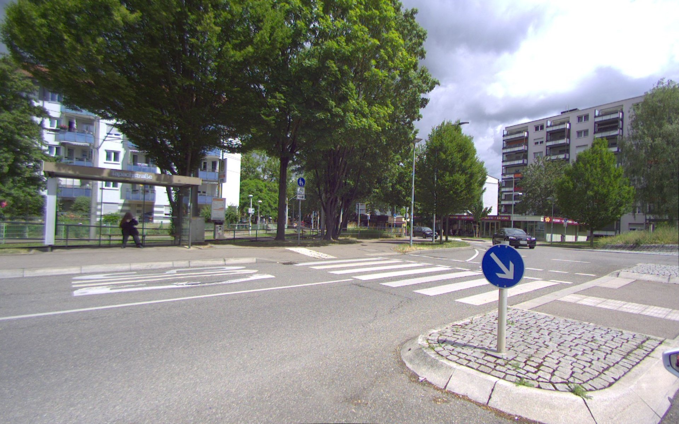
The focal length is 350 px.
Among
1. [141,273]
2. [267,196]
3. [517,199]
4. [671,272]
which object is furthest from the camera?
[517,199]

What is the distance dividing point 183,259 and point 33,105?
66.0 ft

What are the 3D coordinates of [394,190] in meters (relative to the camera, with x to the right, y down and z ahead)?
(4.87, -2.15, 32.10)

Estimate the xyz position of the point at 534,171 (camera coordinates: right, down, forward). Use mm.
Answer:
(34645, -7511, 62771)

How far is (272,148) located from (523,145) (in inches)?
2759

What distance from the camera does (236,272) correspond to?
852cm

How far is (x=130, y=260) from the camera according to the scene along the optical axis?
8972 millimetres

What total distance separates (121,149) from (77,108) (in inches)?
1213

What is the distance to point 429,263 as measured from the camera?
1139 centimetres

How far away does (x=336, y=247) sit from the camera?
15.0 meters

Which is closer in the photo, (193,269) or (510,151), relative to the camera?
(193,269)

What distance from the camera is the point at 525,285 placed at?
768 cm

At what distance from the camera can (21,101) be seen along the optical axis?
19409 millimetres

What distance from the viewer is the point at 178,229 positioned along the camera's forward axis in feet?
44.2

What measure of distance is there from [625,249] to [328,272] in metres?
17.0

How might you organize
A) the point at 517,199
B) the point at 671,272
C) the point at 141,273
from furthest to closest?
the point at 517,199, the point at 671,272, the point at 141,273

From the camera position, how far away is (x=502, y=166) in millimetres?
78917

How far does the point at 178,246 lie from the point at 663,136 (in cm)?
4893

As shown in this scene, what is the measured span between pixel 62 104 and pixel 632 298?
15664 mm

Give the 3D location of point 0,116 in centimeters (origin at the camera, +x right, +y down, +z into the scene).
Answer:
(-1815, -502, 1852)

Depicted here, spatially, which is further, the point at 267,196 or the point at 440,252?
the point at 267,196

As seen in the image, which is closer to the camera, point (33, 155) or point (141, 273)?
point (141, 273)

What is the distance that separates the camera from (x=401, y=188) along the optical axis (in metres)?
32.3
